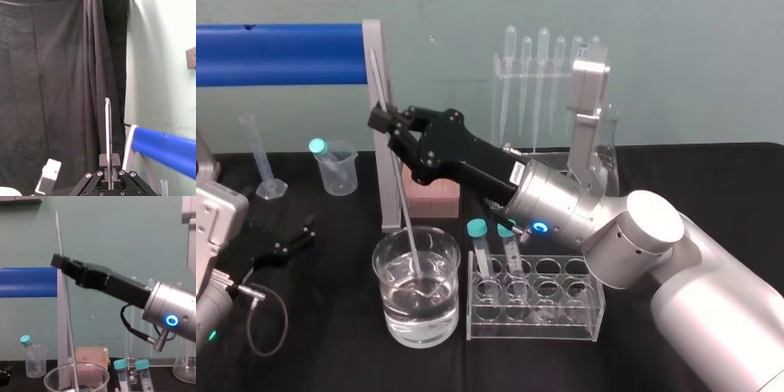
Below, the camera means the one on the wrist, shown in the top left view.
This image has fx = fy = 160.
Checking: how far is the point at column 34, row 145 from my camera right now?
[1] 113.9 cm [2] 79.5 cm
1

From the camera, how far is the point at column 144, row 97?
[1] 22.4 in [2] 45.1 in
2

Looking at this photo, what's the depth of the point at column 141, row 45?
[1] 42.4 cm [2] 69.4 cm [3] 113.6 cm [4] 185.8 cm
3

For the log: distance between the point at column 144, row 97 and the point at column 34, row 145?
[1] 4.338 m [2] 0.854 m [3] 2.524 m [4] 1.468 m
2

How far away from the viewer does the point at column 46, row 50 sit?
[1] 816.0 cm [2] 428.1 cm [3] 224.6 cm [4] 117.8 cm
4

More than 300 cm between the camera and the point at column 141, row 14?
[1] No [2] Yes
1

